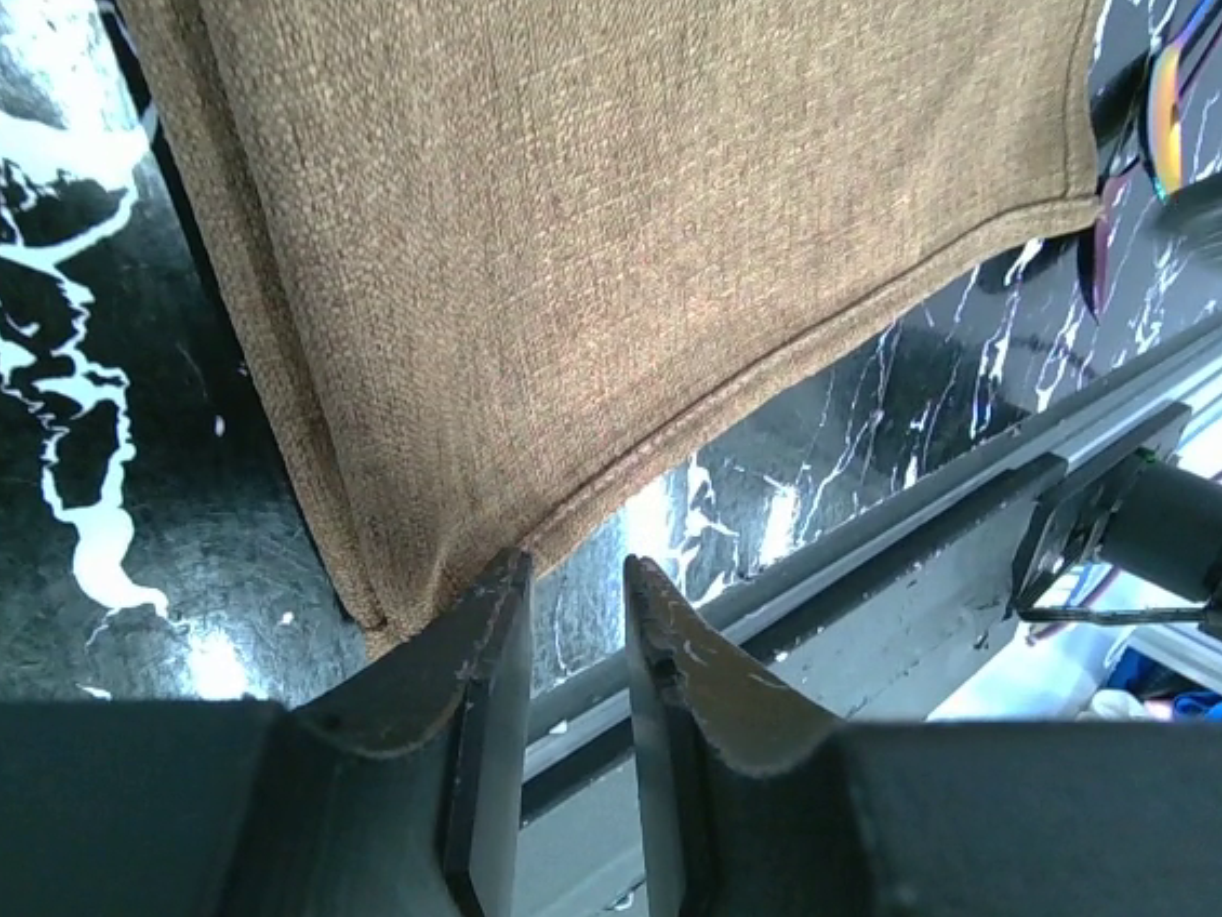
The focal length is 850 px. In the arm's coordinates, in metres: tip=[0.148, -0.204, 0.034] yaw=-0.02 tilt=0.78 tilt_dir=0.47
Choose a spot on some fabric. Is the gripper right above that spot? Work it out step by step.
Fabric: pixel (543, 200)
Spot straight below the gripper: (511, 520)
Error right in the picture ≈ 0.009 m
Error up in the picture ≈ 0.059 m
Picture right, in the arm's axes = (cos(yaw), sin(yaw)) = (cos(-0.02), sin(-0.02)) = (1.000, -0.020)
Picture up, in the arm's axes = (-sin(yaw), cos(yaw)) = (0.020, 1.000)
Move = error right * picture right + error up * picture up = 0.009 * (1.000, -0.020) + 0.059 * (0.020, 1.000) = (0.010, 0.059) m
Goal = tip + move = (0.148, -0.204) + (0.010, 0.059) = (0.158, -0.145) m
Length of the move = sqrt(0.010^2 + 0.059^2) = 0.060 m
Lined up (within 0.02 m)? 0.060 >= 0.02, so no
